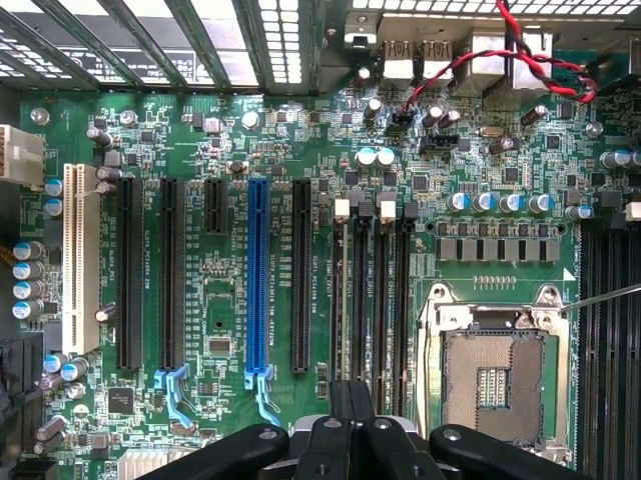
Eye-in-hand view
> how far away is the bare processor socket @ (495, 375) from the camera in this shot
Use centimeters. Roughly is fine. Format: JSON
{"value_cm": 20}
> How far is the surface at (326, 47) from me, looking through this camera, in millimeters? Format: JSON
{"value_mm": 178}
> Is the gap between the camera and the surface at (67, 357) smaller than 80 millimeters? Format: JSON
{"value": false}
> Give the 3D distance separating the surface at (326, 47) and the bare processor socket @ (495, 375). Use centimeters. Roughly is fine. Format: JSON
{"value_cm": 18}
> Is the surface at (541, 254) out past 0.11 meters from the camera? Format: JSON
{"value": true}
